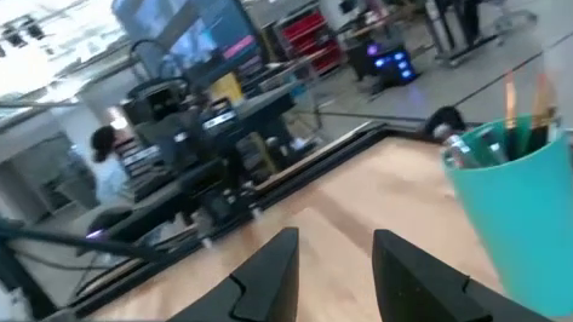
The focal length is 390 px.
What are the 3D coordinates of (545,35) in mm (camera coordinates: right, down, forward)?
(2721, -1315, 4058)

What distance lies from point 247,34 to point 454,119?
0.57 metres

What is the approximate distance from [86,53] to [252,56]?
4231 mm

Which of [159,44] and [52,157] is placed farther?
[52,157]

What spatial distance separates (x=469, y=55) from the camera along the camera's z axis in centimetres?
484.0

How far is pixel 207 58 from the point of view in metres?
1.20

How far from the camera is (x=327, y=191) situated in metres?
0.69

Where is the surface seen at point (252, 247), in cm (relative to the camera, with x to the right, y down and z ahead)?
(-5.4, 14.0, 63.2)

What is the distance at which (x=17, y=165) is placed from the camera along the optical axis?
438.4cm

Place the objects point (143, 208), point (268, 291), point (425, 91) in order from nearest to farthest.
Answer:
1. point (268, 291)
2. point (143, 208)
3. point (425, 91)

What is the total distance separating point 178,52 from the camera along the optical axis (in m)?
1.30

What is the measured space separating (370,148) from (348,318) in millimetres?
467

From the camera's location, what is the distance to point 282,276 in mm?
74

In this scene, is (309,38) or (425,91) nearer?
(425,91)

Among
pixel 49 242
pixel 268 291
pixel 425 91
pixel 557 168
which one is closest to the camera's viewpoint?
pixel 268 291

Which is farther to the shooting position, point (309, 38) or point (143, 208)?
point (309, 38)

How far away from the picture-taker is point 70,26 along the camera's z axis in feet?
14.65

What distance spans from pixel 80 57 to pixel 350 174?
4.68m

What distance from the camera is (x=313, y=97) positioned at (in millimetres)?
5698

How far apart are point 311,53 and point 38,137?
341.6cm

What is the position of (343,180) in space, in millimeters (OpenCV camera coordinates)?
(103, 36, 703)

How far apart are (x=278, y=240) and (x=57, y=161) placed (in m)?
5.13

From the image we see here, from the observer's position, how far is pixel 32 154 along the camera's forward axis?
4.43 metres
